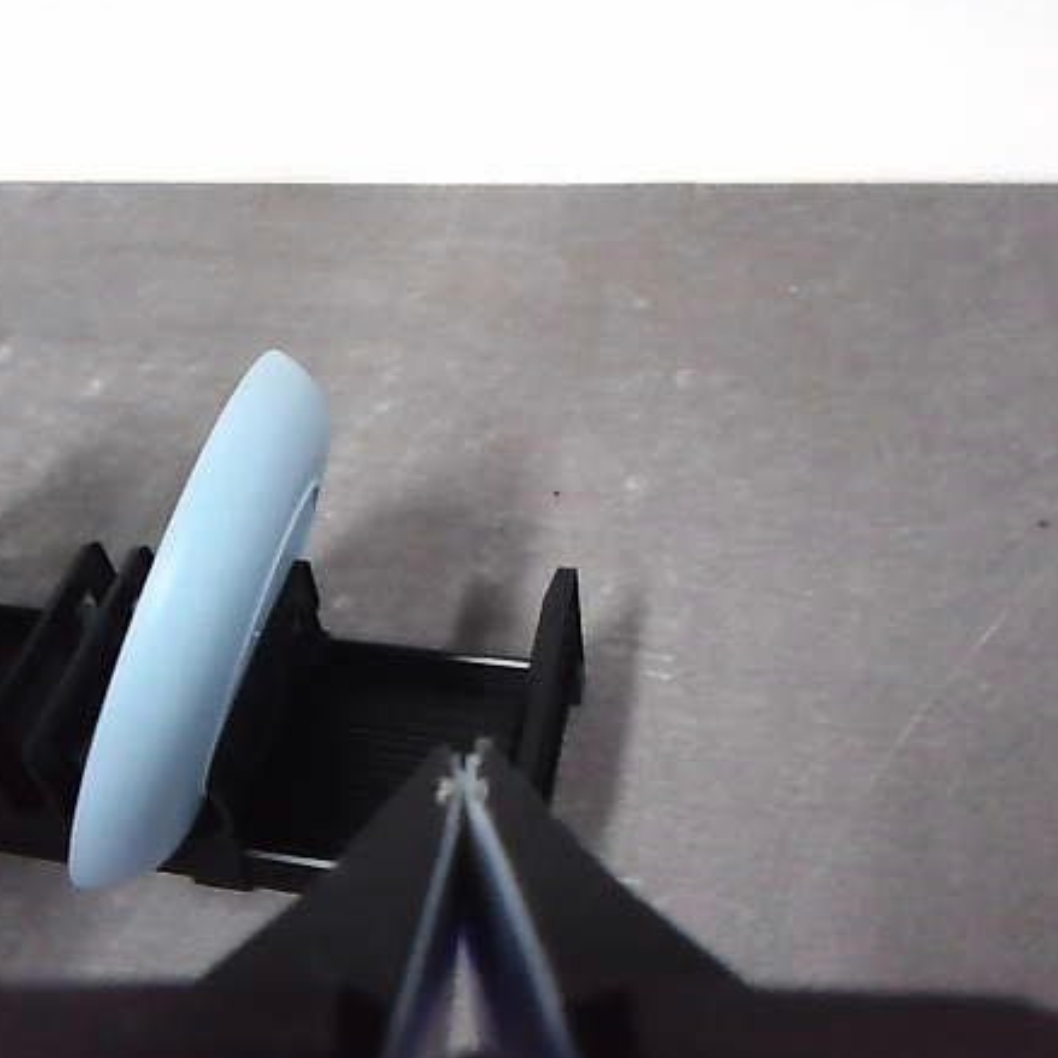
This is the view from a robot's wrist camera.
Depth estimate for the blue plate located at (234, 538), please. The depth is 30.9 cm.
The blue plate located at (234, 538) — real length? It comes to about 17.7 cm.
